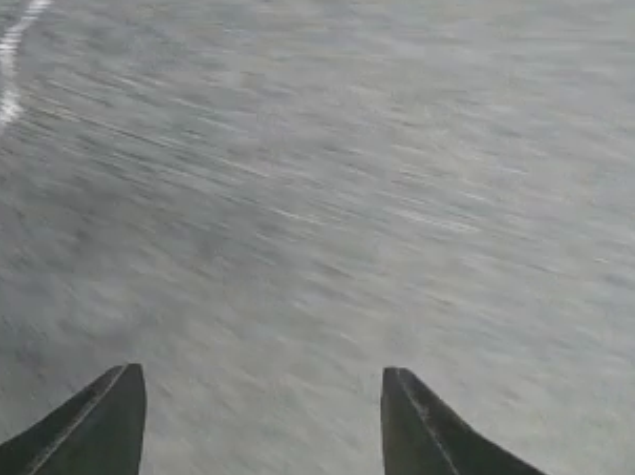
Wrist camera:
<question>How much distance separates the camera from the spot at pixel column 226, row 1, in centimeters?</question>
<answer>18.4 cm</answer>
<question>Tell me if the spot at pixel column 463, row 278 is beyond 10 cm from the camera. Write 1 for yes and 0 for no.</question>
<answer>1</answer>
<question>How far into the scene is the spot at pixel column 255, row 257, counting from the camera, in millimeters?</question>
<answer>202 mm</answer>
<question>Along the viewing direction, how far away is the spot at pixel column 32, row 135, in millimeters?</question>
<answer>168 mm</answer>
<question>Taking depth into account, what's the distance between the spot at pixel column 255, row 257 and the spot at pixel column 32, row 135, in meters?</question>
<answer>0.061 m</answer>
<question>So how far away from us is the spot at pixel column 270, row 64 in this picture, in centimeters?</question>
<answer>19.3 cm</answer>
